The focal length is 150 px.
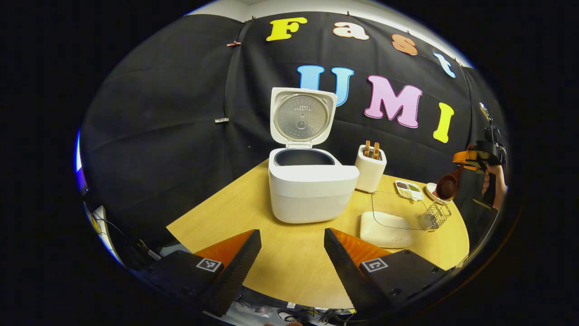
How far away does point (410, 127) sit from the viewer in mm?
585

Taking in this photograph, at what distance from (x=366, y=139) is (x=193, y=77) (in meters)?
1.092

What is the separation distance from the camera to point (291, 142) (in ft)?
1.812

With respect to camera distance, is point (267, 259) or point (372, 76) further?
point (372, 76)

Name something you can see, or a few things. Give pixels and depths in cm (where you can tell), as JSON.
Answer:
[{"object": "chopstick holder", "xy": [435, 216]}, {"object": "clear container", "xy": [391, 217]}, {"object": "tabletop", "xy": [226, 213], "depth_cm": 40.6}]

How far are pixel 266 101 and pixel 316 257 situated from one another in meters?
0.903

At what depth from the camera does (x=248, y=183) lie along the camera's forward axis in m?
0.577

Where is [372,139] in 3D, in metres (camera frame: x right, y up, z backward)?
(0.459, 0.172, -0.708)

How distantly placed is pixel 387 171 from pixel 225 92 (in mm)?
1189

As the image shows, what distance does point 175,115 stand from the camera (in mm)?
568

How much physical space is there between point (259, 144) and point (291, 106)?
20.67 inches

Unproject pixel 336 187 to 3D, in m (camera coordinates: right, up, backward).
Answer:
(0.102, -0.053, -0.306)

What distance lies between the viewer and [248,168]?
1.010m

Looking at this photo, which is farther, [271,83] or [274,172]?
[271,83]

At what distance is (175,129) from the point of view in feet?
1.960

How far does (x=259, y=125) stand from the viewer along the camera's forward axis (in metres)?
0.889

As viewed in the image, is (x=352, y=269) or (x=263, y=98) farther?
(x=263, y=98)

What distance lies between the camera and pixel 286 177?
0.297m
